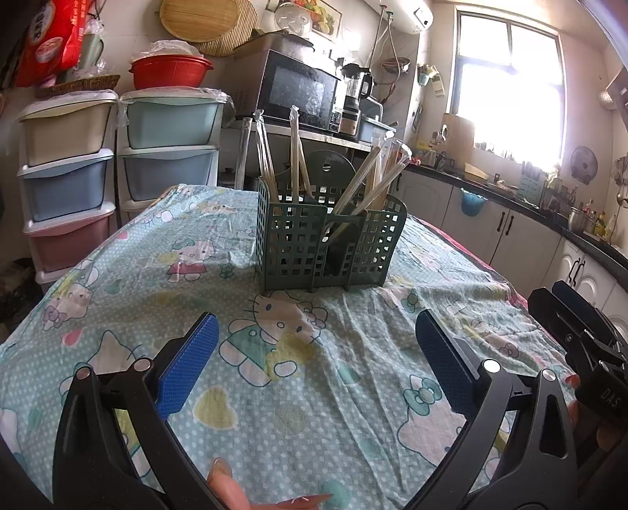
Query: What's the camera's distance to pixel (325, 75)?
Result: Approx. 83.0 cm.
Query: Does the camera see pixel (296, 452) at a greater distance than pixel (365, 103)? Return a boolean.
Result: False
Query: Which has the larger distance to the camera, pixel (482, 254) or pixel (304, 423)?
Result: Pixel (482, 254).
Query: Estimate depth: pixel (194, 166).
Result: Approx. 65.3 cm.
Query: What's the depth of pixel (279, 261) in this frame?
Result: Approx. 26.2 cm.
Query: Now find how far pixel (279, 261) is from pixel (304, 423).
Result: Approx. 16.8 cm.
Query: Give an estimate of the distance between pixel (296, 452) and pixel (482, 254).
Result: Approx. 157.7 cm.
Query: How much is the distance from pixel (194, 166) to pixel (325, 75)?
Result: Approx. 65.8 cm.
